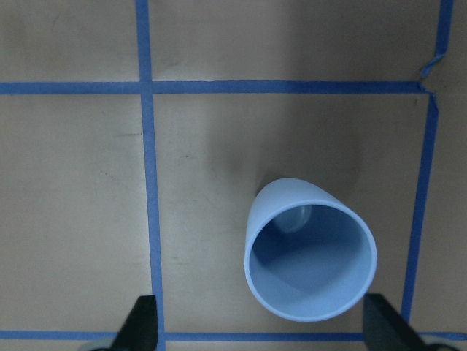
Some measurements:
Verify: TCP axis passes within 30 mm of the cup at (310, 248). no
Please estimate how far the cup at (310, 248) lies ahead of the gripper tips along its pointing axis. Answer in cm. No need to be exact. About 12 cm.
